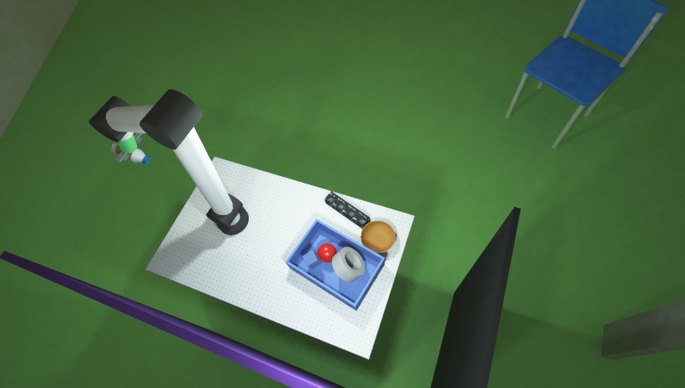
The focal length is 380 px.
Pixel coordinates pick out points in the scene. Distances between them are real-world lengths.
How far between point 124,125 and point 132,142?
0.278 metres

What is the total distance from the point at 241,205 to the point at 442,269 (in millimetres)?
1338

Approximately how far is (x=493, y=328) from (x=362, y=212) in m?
0.626

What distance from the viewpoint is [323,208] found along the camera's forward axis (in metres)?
1.548

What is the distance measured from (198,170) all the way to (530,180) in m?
2.169

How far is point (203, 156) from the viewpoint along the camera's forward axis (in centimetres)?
105.3

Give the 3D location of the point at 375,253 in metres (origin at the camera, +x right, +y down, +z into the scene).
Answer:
(0.117, 0.213, 1.362)

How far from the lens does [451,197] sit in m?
2.489

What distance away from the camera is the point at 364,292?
1.310 m

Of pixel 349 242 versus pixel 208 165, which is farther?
pixel 349 242

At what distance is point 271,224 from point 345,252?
369mm

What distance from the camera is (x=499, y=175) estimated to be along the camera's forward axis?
2.535m

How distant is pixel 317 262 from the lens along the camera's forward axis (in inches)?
53.50

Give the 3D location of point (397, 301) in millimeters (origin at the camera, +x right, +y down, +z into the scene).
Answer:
(322, 623, 2212)

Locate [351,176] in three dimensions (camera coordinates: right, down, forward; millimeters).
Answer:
(64, -120, 2633)

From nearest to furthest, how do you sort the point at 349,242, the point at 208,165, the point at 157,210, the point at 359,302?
1. the point at 208,165
2. the point at 359,302
3. the point at 349,242
4. the point at 157,210

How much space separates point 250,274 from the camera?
1446 mm

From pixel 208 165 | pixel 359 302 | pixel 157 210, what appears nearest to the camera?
pixel 208 165

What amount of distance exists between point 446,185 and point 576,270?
0.894 m

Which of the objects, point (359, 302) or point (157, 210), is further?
point (157, 210)

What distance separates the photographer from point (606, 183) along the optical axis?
8.003 feet

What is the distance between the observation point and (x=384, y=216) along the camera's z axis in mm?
1508
